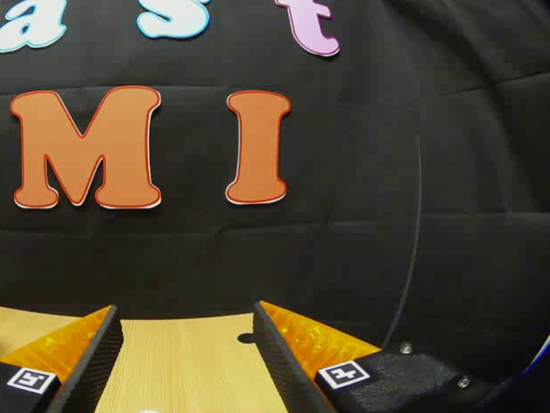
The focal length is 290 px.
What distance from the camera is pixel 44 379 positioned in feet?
0.160

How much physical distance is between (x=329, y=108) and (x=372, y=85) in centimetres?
20.9

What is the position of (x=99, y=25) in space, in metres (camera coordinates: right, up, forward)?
(-0.372, 0.515, 0.487)

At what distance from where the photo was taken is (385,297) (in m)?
0.808

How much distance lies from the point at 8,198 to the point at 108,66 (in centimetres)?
41.0

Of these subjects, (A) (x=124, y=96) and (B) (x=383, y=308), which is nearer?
(A) (x=124, y=96)

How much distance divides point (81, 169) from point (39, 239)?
0.206 meters

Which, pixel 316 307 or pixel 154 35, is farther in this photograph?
pixel 316 307

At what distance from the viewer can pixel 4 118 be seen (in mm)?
400

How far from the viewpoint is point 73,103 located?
46.2 centimetres

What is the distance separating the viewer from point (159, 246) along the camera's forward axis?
0.568 meters

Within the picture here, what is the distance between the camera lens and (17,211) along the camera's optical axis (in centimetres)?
43.7

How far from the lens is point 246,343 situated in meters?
0.546

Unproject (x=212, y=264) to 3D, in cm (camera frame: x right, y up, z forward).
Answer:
(-13.3, -14.4, 62.1)

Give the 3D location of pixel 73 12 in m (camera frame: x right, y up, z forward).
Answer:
(-0.444, 0.581, 0.455)

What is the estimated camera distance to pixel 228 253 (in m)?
0.632

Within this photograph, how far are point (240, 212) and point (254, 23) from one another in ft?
1.853

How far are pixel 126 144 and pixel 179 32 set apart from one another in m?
0.356

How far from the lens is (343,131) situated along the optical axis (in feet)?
2.423

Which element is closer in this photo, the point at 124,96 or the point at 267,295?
the point at 124,96

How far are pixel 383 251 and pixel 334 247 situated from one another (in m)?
0.165
